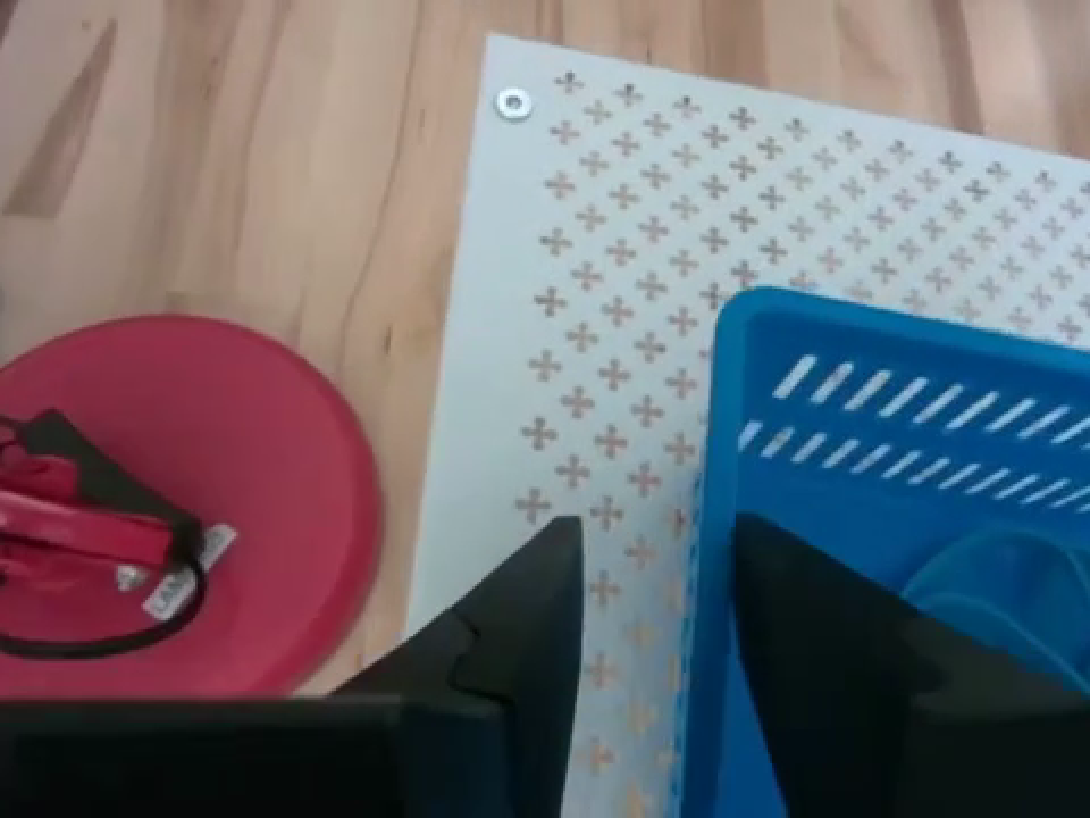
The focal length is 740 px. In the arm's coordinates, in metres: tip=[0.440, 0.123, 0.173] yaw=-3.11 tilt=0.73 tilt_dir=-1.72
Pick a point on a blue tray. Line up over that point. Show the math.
Blue tray: pixel (911, 432)
Spot straight below the gripper: (610, 587)
Offset right in the image ≈ 0.059 m
Offset up in the image ≈ 0.028 m
Image right, in the arm's axes = (cos(yaw), sin(yaw)) = (cos(-3.11), sin(-3.11)) = (-1.000, -0.032)
Image up, in the arm's axes = (-sin(yaw), cos(yaw)) = (0.032, -1.000)
Move = offset right · image right + offset up · image up = 0.059 · (-1.000, -0.032) + 0.028 · (0.032, -1.000) = (-0.058, -0.030) m
Target = tip + move = (0.440, 0.123) + (-0.058, -0.030) = (0.382, 0.093) m
Distance to move = √((-0.058)² + (-0.030)²) = 0.065 m
Already lined up (within 0.02 m)? 0.065 ≥ 0.02, so no
